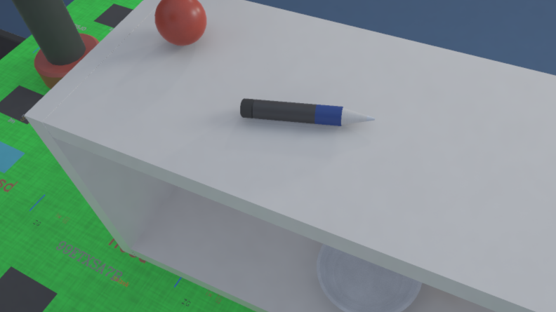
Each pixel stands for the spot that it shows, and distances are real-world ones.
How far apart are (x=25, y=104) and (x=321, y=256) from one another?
0.48m

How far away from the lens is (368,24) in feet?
7.09

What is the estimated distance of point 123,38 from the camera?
1.343 feet

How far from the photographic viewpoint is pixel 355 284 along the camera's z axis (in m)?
0.47

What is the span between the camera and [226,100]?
35.7 cm

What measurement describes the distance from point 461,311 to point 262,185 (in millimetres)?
258

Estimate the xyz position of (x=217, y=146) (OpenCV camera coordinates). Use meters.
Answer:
(-0.040, -0.007, 0.331)

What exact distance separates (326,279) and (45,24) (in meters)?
0.47

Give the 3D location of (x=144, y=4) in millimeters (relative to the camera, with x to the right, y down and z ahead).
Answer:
(-117, -133, 436)

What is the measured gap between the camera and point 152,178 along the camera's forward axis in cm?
51.1

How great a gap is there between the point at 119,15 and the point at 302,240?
0.51m

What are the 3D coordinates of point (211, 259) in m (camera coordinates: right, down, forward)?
(-0.067, 0.106, 0.500)

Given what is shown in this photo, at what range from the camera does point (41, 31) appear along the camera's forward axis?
24.87 inches

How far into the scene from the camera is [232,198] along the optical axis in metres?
0.31

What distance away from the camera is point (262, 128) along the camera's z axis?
337 millimetres

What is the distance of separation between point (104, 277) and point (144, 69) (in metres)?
0.25

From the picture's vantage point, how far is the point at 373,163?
1.024 ft

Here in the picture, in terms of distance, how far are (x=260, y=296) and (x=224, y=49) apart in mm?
236
